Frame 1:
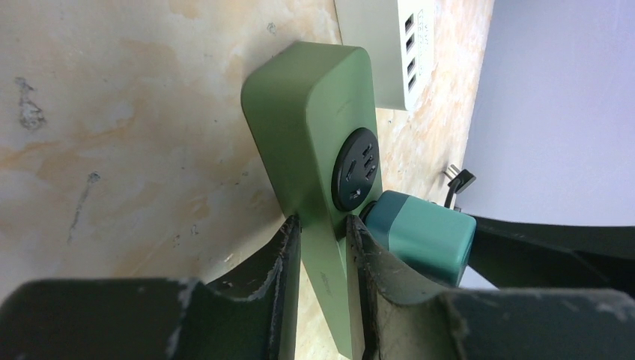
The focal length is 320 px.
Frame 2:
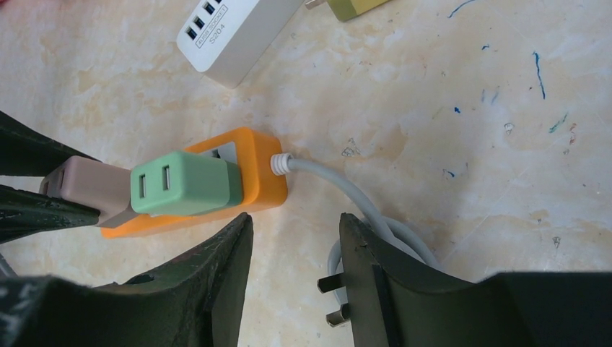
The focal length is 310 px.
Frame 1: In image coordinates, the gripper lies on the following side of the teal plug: left.
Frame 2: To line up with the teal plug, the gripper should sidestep left.
